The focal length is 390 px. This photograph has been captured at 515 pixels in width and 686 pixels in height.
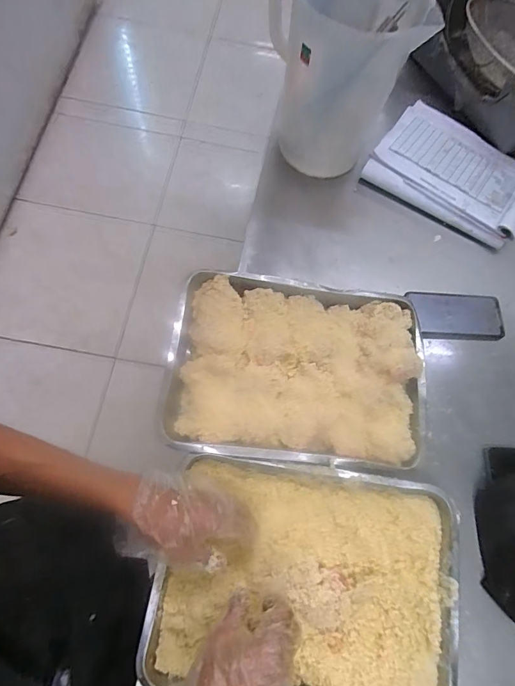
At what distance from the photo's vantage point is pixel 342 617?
0.492 metres

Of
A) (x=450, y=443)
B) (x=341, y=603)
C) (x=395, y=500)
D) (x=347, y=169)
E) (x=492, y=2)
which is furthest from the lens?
(x=492, y=2)

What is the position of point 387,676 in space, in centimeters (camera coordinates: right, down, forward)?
(16.1, 41.4, 47.1)

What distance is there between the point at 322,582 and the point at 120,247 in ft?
5.438

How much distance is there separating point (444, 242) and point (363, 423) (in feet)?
1.342

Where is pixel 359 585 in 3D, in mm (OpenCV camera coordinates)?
(136, 321, 509)

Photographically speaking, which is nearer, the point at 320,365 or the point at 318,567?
the point at 318,567

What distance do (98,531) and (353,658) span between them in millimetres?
359

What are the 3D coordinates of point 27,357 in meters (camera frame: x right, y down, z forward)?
(-0.876, 0.057, 1.517)

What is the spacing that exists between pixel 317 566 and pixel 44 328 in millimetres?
1512

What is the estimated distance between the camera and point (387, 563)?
525 millimetres

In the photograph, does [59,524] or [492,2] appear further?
[492,2]

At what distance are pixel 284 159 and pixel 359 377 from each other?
46.7 centimetres

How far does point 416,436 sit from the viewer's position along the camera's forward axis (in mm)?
570

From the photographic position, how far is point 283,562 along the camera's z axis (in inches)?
19.81

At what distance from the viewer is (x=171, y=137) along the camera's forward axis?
198.6 centimetres

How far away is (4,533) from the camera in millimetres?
418

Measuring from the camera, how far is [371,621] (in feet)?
1.657

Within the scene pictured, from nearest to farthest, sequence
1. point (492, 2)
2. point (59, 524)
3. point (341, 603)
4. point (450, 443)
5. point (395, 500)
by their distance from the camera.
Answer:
1. point (59, 524)
2. point (341, 603)
3. point (395, 500)
4. point (450, 443)
5. point (492, 2)

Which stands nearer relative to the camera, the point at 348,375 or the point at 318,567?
the point at 318,567

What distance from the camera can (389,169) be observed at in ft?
2.559

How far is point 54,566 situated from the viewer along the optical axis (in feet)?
1.413

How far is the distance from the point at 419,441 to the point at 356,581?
0.210 meters
